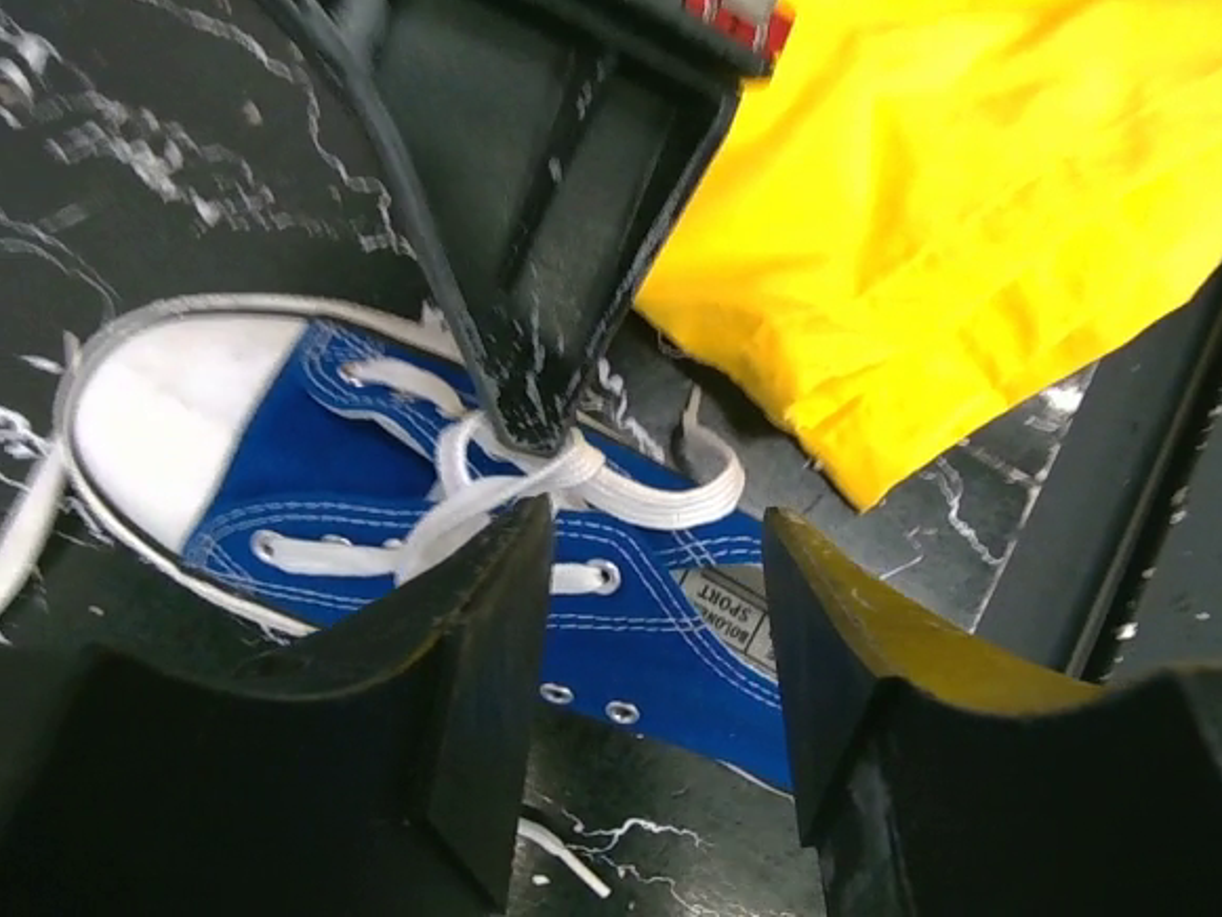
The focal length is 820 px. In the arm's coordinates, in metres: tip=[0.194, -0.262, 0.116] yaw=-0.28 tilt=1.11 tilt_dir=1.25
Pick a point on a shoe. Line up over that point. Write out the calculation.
Shoe: at (375, 465)
Going straight down, the gripper lands at: (646, 546)
Gap right in the picture ≈ -0.069 m
Gap up in the picture ≈ 0.021 m
Picture right, in the arm's axes = (cos(yaw), sin(yaw)) = (cos(-0.28), sin(-0.28)) = (0.961, -0.276)
Picture up, in the arm's axes = (-sin(yaw), cos(yaw)) = (0.276, 0.961)
Move = gap right · picture right + gap up · picture up = -0.069 · (0.961, -0.276) + 0.021 · (0.276, 0.961) = (-0.061, 0.039) m
Target = tip + move = (0.194, -0.262) + (-0.061, 0.039) = (0.133, -0.223) m
Distance to move = √((-0.061)² + 0.039²) = 0.072 m
Lined up already (within 0.02 m)? 0.072 ≥ 0.02, so no
